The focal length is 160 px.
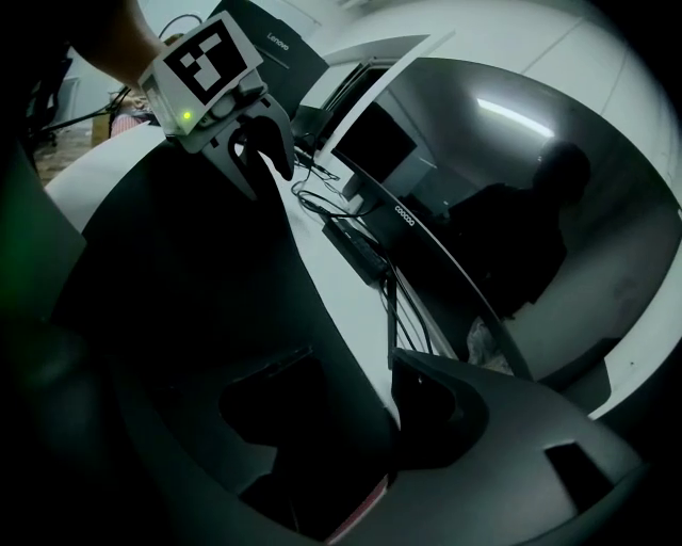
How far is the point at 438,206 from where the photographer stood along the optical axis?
193 mm

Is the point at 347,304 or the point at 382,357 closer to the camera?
the point at 382,357

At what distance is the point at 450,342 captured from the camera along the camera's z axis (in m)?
0.253

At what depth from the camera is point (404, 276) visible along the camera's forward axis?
322 millimetres

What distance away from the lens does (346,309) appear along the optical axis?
18.6 cm

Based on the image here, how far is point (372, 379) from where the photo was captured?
14.1 centimetres

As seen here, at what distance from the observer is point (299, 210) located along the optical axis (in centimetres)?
27.6

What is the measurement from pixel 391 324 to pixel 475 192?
0.672 feet

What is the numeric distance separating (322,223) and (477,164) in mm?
265

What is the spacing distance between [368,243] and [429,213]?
0.429ft

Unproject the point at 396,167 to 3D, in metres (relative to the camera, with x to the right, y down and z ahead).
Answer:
(0.083, -0.174, 0.240)

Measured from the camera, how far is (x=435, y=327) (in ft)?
0.897

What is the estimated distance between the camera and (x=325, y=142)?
70.7 centimetres

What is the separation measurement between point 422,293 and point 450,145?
259 mm

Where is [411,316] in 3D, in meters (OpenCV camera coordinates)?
(0.109, 0.078, 0.259)

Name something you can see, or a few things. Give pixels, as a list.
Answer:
- mat [192,278]

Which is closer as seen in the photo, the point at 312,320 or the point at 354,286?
the point at 312,320

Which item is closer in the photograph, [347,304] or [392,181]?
[347,304]
